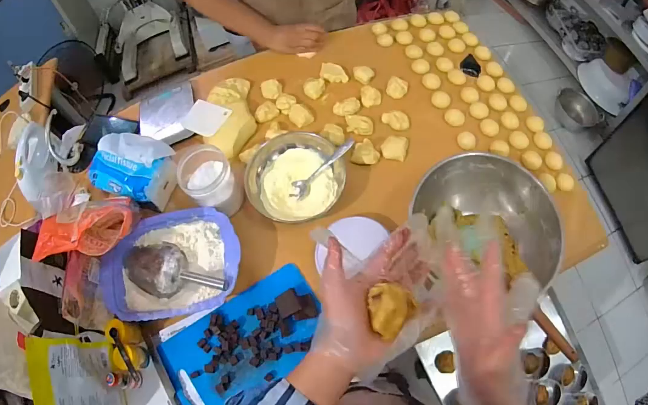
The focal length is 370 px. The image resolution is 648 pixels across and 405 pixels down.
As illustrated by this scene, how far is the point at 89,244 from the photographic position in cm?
47.6

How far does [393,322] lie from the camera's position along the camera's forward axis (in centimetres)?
33.2

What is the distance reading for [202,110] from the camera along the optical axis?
29.74 inches

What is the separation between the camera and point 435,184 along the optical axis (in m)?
0.617

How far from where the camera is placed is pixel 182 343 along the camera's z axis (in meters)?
0.572

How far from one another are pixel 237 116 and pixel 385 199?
342 millimetres

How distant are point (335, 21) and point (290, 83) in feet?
0.746

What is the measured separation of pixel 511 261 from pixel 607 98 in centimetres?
154.7

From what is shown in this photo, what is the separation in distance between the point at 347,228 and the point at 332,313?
274 mm

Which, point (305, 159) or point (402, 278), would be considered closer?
point (402, 278)

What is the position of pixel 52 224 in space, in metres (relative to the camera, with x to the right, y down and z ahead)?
(-0.426, 0.019, 0.471)

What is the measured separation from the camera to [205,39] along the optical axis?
1709 millimetres

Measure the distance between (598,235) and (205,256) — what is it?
75.1 cm

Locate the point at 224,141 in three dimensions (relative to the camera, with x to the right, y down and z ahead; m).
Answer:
(-0.197, -0.123, 0.716)

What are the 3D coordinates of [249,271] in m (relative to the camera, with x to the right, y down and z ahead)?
(-0.131, 0.118, 0.638)

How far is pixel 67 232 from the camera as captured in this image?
46.9cm

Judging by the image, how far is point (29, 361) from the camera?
379 mm

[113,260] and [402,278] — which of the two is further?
[113,260]

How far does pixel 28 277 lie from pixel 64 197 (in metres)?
0.289

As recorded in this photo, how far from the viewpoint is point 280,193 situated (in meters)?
0.667
